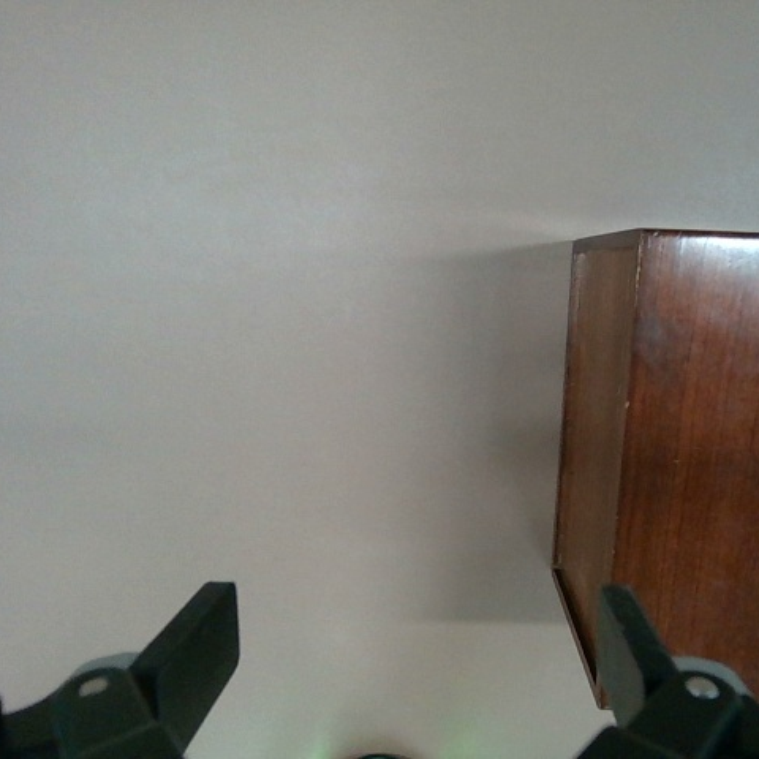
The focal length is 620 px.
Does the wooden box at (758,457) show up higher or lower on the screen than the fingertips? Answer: Higher
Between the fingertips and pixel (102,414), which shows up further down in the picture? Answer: The fingertips
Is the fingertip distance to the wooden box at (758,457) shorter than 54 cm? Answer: Yes
